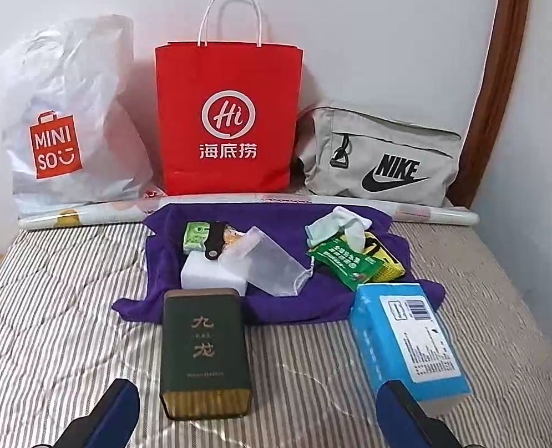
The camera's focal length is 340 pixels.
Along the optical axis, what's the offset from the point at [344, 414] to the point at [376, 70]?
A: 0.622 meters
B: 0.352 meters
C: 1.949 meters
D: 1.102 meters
B
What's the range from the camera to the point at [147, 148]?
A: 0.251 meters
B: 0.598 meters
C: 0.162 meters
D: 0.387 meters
B
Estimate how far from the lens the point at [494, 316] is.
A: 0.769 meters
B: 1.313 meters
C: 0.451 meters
C
